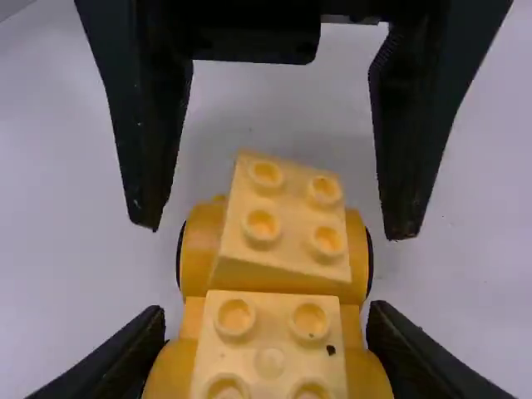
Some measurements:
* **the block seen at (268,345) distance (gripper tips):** 2.5 cm
